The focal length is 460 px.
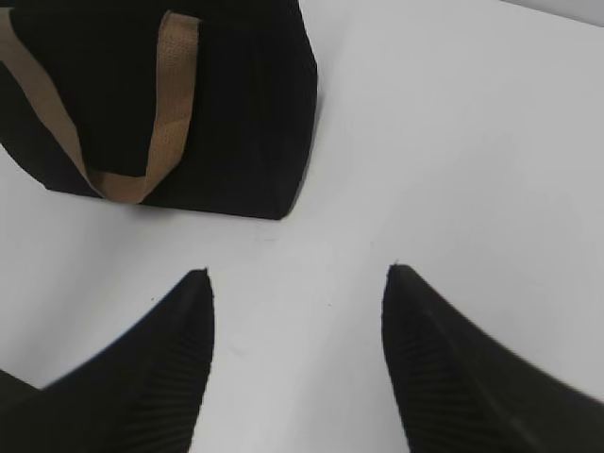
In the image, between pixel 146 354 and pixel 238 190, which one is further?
pixel 238 190

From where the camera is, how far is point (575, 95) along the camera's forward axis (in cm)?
47.1

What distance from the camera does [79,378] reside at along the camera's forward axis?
0.072 meters

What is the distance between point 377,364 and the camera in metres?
0.377

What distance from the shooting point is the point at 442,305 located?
9.8 centimetres

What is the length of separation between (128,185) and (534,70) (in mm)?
420

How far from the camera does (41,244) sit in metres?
0.444

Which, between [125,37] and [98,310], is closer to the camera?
[125,37]

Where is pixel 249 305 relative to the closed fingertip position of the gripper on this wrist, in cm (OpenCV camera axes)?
(-4.6, 5.8, 28.3)

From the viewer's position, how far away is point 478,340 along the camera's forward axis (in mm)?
85

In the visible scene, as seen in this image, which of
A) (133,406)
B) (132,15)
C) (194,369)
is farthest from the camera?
(132,15)

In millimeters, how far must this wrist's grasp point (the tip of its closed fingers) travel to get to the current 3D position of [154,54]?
250

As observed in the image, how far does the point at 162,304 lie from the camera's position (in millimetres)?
97

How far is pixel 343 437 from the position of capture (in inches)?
14.06

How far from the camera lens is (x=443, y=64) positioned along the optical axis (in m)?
0.499

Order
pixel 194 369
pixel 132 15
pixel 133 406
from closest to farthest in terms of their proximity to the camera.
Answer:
pixel 133 406, pixel 194 369, pixel 132 15

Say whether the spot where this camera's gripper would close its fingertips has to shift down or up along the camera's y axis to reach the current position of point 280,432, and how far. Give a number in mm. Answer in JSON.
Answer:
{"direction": "down", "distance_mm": 148}

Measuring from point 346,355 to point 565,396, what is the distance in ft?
1.076

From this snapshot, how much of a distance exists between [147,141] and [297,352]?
211 mm

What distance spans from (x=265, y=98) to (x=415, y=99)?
0.213 meters

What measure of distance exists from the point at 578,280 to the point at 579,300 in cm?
1.7

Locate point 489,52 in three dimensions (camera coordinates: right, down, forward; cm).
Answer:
(19.9, -16.9, 50.1)

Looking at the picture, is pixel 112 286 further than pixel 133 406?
Yes

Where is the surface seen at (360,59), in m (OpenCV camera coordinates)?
(0.062, -0.164, 0.509)

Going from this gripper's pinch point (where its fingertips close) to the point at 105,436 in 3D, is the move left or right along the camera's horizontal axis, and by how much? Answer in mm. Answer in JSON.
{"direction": "left", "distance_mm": 23}

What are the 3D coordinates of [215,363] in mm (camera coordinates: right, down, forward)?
(-73, 128, 386)

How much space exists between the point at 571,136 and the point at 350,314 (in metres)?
0.278
